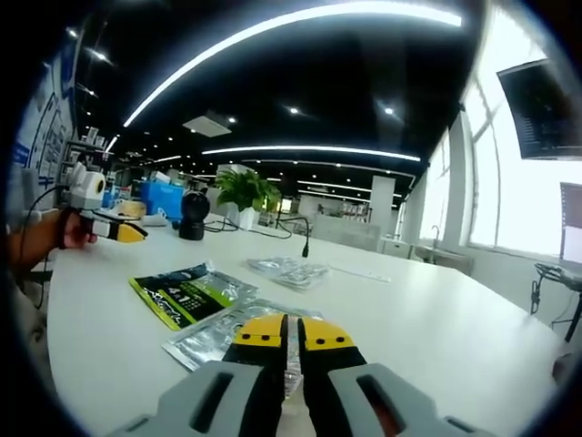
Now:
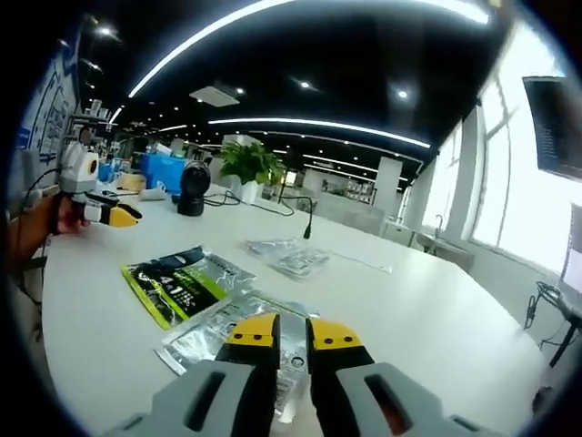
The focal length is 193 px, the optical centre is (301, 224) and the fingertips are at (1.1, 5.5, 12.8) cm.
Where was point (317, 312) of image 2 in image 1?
[320, 315]
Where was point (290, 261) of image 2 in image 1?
[291, 275]
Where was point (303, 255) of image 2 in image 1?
[302, 269]
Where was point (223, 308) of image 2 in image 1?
[229, 313]
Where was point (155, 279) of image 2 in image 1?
[163, 289]
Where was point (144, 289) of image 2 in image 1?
[152, 297]
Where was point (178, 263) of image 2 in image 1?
[184, 277]
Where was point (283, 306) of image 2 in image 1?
[287, 311]
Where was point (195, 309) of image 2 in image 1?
[202, 315]
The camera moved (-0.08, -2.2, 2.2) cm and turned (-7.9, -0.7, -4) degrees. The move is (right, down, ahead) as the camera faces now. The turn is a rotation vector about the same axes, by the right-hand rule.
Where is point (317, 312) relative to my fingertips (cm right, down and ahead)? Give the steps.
In image 1: (320, 315)
Lens distortion: too large to triangulate
Estimated depth ≈ 22.6 cm
Right of the camera ≈ 2.1 cm
Down from the camera ≈ 11.1 cm
From the fingertips = (right, down, depth) − fingertips = (2.1, 11.1, 22.6) − (1.1, 5.5, 12.8) = (1.0, 5.6, 9.8) cm
Would closing now pinch that exact spot? no
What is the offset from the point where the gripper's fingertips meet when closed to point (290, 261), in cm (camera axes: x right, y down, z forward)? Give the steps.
In image 1: (291, 275)
Lens distortion: small
With the camera's turn undone = (291, 275) rotated by (7.9, 0.7, 4) degrees = (291, 247)
Shift in y = 247 − 261 = -14 px
Pixels from centre = 247 − 224 = 23 px
Depth = (focal length × move down − pixels from centre × move ahead) ÷ shift = (193 × (-2.2) − 23 × 2.2) ÷ (-14) = (-424.6 − 50.6) ÷ (-14) = -475.2 ÷ (-14) = 33.9 cm
Right of the camera = (x − centre x) × depth ÷ focal length = (290 − 301) × 33.9 ÷ 193 = -1.9 cm
Down from the camera = (y − centre y) × depth ÷ focal length = (261 − 224) × 33.9 ÷ 193 = 6.5 cm
From the fingertips = (right, down, depth) − fingertips = (-1.9, 6.5, 33.9) − (1.1, 5.5, 12.8) = (-3.0, 1.0, 21.1) cm
Would closing now pinch that exact spot? no
